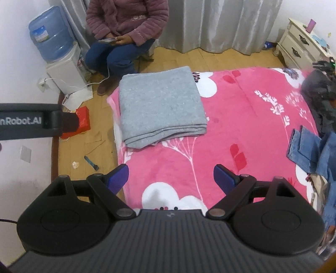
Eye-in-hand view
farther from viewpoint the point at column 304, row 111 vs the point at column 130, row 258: The point at column 304, row 111.
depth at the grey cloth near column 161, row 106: 44.3 centimetres.
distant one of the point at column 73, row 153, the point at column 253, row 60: The point at column 253, row 60.
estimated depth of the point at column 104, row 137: 98.0 centimetres.
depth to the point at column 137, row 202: 38.8 centimetres.
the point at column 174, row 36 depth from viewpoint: 118.2 centimetres.
